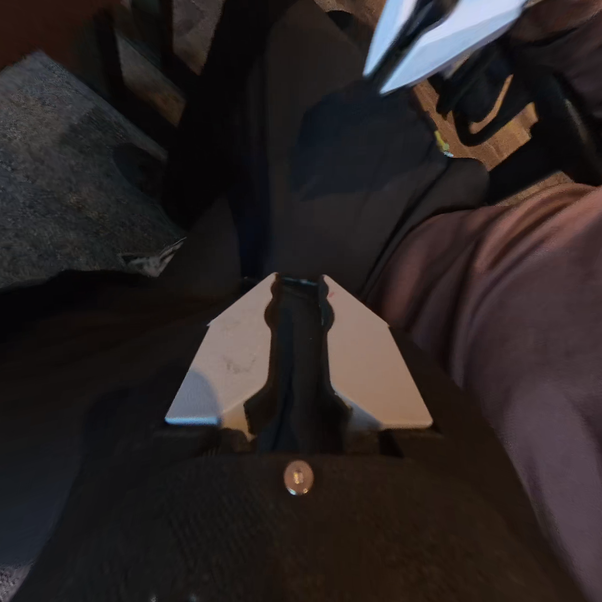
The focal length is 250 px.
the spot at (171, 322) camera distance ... 6 inches
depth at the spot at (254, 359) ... 3 inches
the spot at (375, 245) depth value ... 9 inches
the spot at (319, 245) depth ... 8 inches
